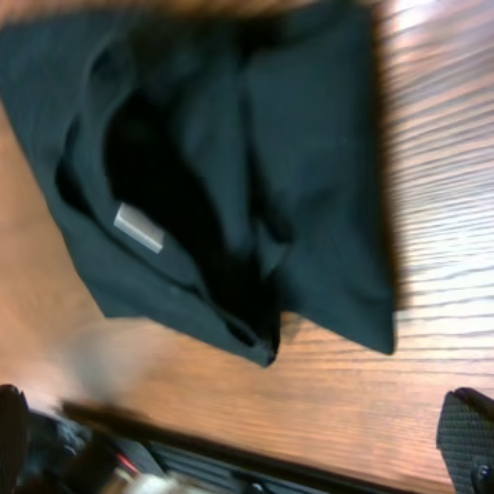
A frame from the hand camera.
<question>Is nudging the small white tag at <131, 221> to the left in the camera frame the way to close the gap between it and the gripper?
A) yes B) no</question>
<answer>B</answer>
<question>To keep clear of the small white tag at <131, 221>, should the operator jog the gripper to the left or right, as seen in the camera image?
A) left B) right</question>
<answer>B</answer>
